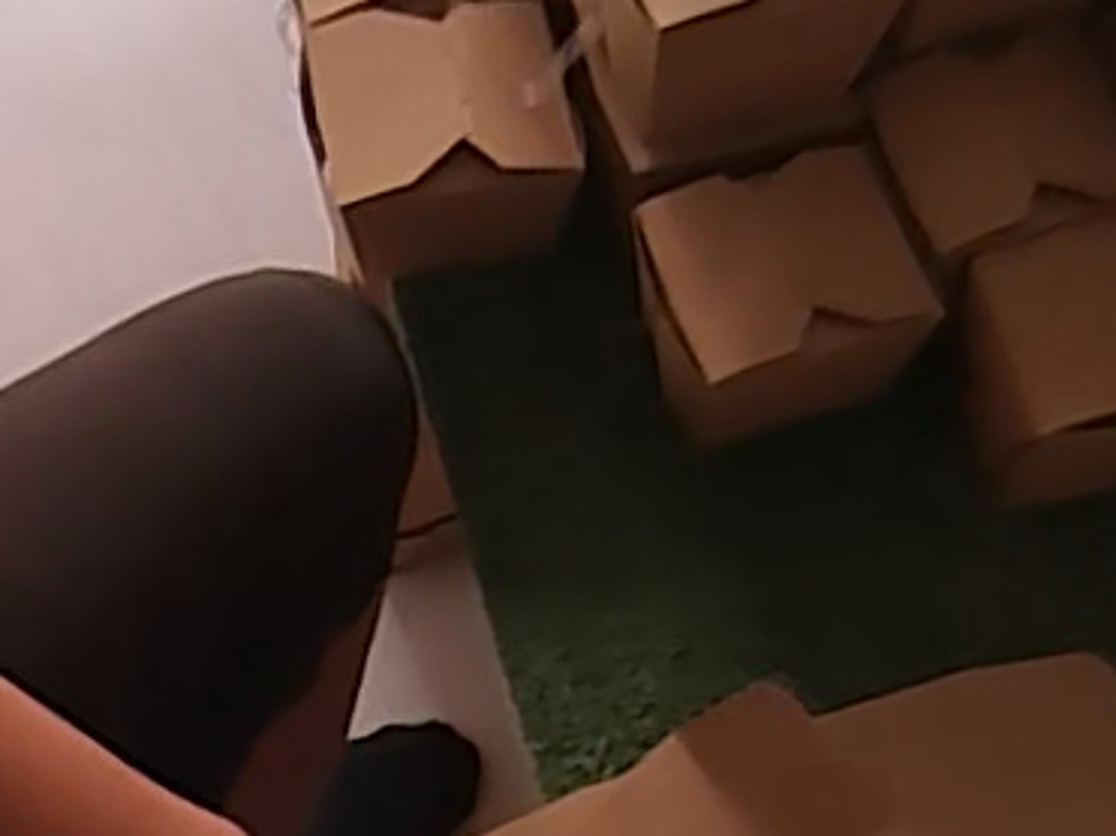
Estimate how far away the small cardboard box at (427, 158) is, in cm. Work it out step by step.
Edge pixels: (374, 8), (429, 273)
Actual span ≈ 10.9 cm
Apparent span = √((429 − 374)² + (273 − 8)²) = 271 px
Focal length ≈ 1690 px
Depth = focal length × actual span / apparent span = 1690 × 10.9 / 271 = 68.0 cm
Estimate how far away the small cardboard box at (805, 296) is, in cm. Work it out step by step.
Edge pixels: (648, 335), (915, 250)
Actual span ≈ 11.1 cm
Apparent span = √((915 − 648)² + (335 − 250)²) = 280 px
Depth = focal length × actual span / apparent span = 1690 × 11.1 / 280 = 67.0 cm
